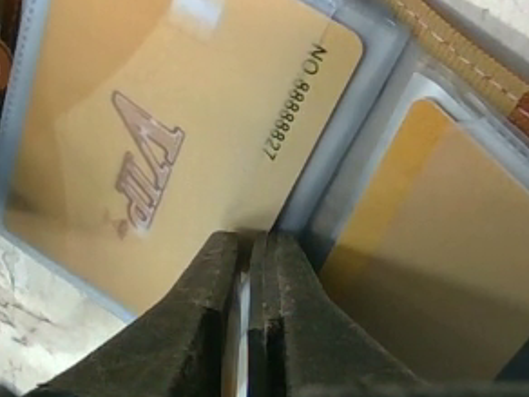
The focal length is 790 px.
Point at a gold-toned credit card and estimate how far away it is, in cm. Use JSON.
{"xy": [194, 67], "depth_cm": 13.5}
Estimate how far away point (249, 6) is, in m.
0.126
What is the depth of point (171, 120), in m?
0.142
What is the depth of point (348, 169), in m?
0.131
